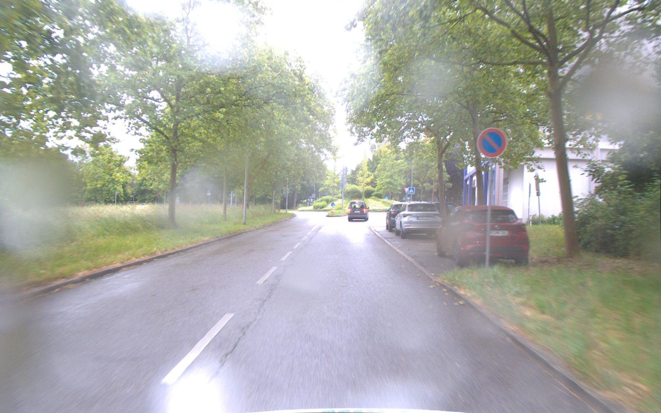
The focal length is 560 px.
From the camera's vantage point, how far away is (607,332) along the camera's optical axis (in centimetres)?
582

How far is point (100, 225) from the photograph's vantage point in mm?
20124

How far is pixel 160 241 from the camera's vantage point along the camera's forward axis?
17.8 m

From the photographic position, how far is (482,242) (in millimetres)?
13032

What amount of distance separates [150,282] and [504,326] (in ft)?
22.9

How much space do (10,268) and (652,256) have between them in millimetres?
15647

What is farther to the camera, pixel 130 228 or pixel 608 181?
pixel 130 228

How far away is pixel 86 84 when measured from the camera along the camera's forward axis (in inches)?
595

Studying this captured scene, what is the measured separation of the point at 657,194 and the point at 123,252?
15583 millimetres

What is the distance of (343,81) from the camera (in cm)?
2762

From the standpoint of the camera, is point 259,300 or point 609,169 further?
point 609,169

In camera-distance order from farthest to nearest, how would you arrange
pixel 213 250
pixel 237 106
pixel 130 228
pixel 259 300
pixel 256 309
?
pixel 237 106, pixel 130 228, pixel 213 250, pixel 259 300, pixel 256 309

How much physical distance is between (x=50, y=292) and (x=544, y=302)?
799 cm

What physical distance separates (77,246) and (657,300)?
13.3 metres

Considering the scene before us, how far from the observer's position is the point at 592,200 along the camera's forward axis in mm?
17683

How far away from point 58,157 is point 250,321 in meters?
13.5

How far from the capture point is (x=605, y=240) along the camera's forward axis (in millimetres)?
17802

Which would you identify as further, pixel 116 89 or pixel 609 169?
pixel 609 169

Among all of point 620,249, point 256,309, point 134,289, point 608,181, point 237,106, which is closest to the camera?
point 256,309

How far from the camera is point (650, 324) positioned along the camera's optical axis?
6.03 meters

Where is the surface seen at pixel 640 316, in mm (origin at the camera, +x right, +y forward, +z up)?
(3637, 6635, -1284)

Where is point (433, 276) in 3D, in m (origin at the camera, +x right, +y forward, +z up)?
(2.03, 11.54, -1.46)

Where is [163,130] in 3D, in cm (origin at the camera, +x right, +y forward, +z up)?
(-854, 2753, 341)
